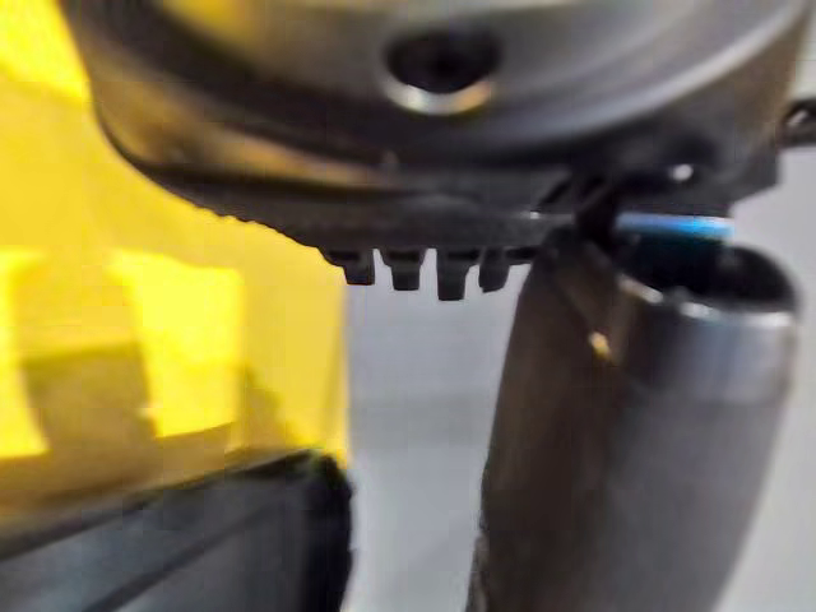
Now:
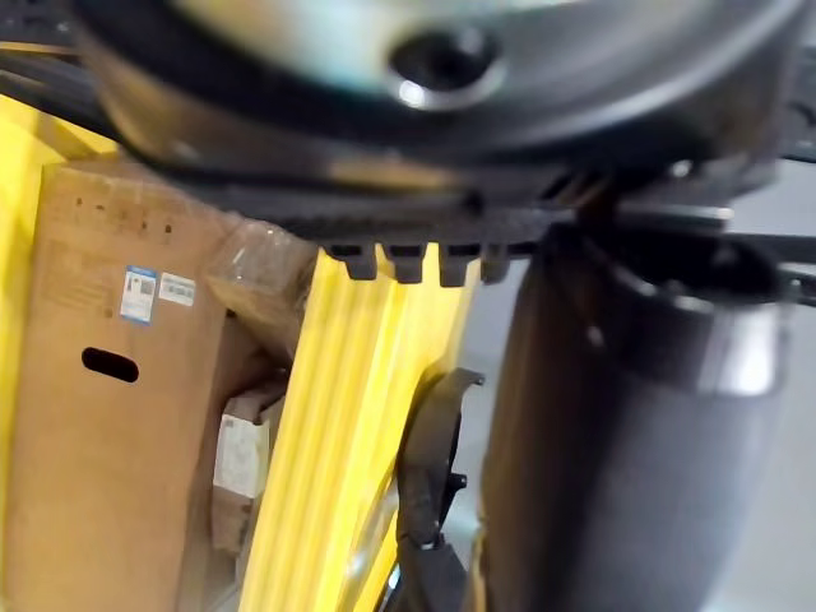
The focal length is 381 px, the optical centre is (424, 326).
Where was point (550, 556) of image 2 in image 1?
on the gripper
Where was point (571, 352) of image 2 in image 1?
on the gripper
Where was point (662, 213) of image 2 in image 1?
moved
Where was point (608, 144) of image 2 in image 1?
on the gripper
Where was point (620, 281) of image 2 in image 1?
on the gripper
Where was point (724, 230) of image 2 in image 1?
on the gripper
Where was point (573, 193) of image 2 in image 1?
on the gripper
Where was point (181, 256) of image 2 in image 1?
out of view
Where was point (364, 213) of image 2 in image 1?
on the gripper
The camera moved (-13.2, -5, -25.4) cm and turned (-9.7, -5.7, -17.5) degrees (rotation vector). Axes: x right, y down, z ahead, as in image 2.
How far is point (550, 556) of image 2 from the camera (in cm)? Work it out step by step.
Match in image 1: it moves with the camera, so can't triangulate
Depth by eye ~ 5.9 cm
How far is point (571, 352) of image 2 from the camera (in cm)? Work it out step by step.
Match in image 1: it moves with the camera, so can't triangulate
Depth by eye ~ 5.1 cm
